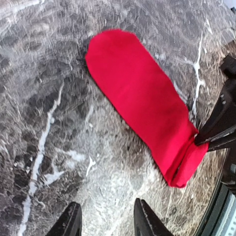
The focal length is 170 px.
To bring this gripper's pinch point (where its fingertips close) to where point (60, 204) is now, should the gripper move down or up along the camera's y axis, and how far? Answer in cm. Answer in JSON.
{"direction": "down", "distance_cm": 2.5}

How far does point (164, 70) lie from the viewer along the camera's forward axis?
0.205 meters

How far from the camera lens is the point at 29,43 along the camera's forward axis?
5.75 inches

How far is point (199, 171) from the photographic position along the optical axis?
0.199 metres

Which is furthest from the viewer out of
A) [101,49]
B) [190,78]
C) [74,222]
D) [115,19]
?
[190,78]

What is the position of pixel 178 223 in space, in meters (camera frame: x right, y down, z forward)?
(0.077, 0.129, 0.173)

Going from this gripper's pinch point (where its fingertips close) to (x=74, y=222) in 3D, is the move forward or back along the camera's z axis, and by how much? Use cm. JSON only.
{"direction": "back", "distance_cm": 2.3}

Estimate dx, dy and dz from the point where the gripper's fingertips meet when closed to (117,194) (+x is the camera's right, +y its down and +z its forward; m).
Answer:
(0.006, 0.021, 0.062)

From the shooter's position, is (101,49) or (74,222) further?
(101,49)

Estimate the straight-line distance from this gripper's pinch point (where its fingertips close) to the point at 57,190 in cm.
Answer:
6.4

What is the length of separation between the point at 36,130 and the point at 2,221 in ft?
0.304

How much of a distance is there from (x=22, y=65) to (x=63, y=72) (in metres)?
0.042

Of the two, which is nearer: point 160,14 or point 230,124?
point 230,124

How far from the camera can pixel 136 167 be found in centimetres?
16.5

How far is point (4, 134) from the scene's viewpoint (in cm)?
12.3

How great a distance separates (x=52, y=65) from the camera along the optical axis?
15.2cm

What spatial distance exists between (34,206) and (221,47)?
40.5 cm

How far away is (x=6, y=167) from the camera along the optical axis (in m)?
0.119

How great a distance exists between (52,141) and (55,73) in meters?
0.066

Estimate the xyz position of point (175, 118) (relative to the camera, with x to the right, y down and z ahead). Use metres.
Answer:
(0.066, 0.000, 0.185)

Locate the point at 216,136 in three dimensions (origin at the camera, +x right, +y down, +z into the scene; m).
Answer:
(0.104, 0.019, 0.157)

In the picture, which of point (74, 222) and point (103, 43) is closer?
point (74, 222)

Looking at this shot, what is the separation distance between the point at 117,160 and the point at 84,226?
0.238ft

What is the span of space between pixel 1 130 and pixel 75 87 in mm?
80

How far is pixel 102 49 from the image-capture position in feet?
0.562

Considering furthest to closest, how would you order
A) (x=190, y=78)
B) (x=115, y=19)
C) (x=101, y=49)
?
1. (x=190, y=78)
2. (x=115, y=19)
3. (x=101, y=49)

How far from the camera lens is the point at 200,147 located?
17.8cm
